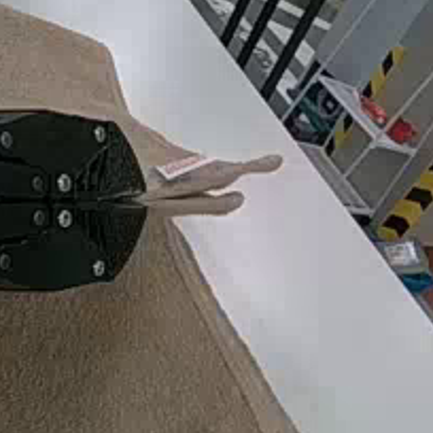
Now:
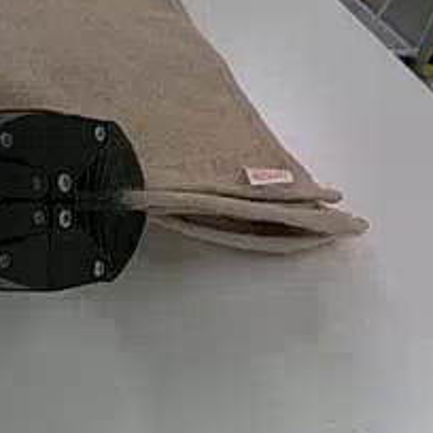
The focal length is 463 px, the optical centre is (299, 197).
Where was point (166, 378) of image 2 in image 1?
out of view
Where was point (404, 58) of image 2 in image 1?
[360, 216]
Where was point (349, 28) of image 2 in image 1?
[368, 258]
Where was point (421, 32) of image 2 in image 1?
[379, 196]
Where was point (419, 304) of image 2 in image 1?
out of view
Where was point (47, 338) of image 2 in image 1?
out of view
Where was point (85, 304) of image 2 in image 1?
out of view
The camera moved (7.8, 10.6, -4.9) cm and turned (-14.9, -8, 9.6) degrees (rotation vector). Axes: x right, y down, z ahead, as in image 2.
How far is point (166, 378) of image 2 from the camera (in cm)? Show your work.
Match in image 1: out of view, so can't triangulate
Depth by eye ≈ 20.0 cm
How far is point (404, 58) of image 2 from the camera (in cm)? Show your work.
Match in image 1: (360, 216)
Lens distortion: small
With the camera's turn undone = (360, 216) rotated by (14.9, 8, -9.6) degrees = (422, 76)
Shift in x = 422 - 404 = 18 px
Pixels from centre = 422 - 299 = 123 px
Depth = (focal length * move right - pixels from centre * move ahead) / shift = (463 * 7.8 - 123 * (-4.9)) / 18 = (3611.4 - (-602.7)) / 18 = 4214.1 / 18 = 234.1 cm
